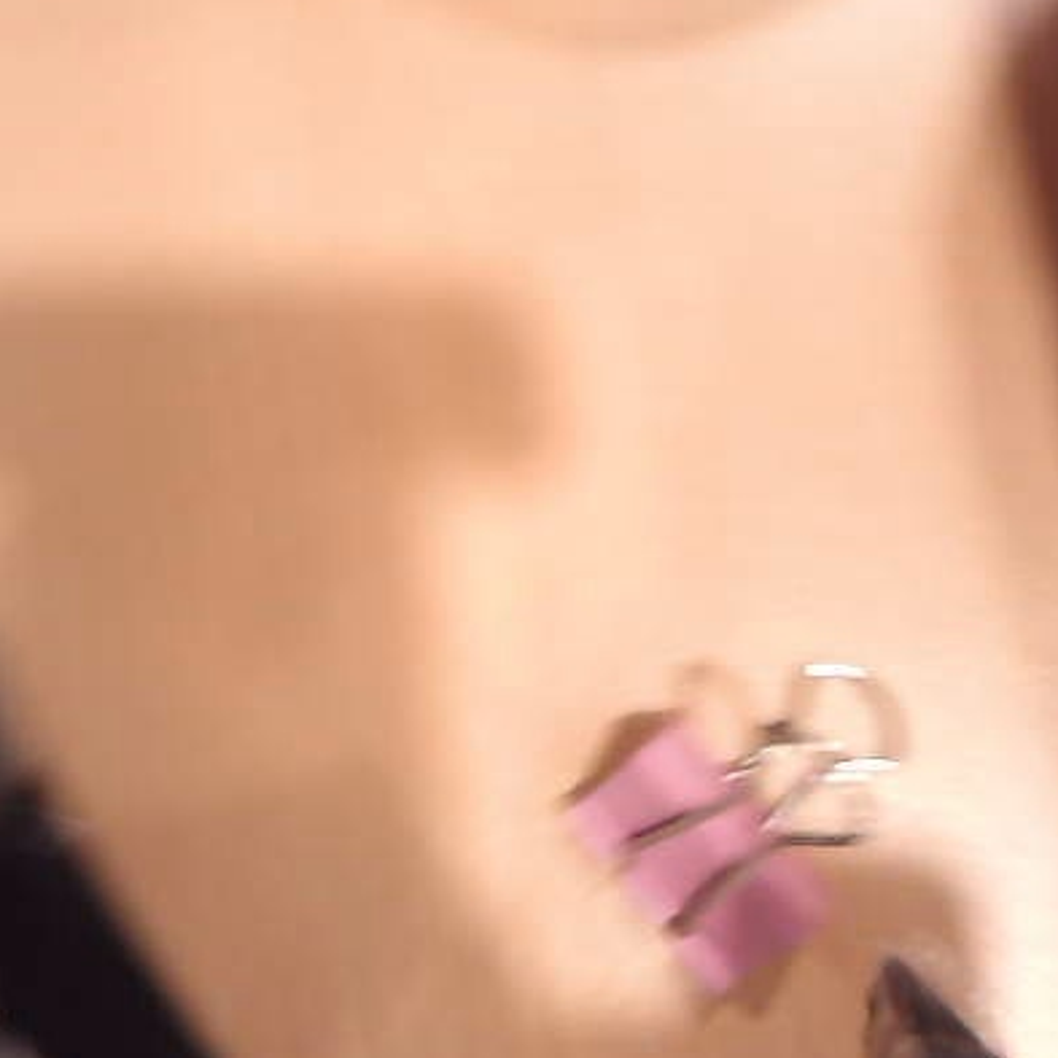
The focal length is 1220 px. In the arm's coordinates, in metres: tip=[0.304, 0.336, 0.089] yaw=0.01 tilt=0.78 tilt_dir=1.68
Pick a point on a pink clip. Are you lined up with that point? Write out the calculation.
Pink clip: at (741, 897)
Going straight down, the gripper lands at: (494, 901)
Offset right in the image ~ 0.028 m
Offset up in the image ~ 0.002 m
Image right, in the arm's axes = (cos(yaw), sin(yaw)) = (cos(0.01), sin(0.01)) = (1.000, 0.010)
Image up, in the arm's axes = (-sin(yaw), cos(yaw)) = (-0.010, 1.000)
Move = offset right * image right + offset up * image up = 0.028 * (1.000, 0.010) + 0.002 * (-0.010, 1.000) = (0.028, 0.002) m
Target = tip + move = (0.304, 0.336) + (0.028, 0.002) = (0.332, 0.338) m
Length of the move = sqrt(0.028**2 + 0.002**2) = 0.028 m
Lined up (within 0.02 m)? 0.028 >= 0.02, so no
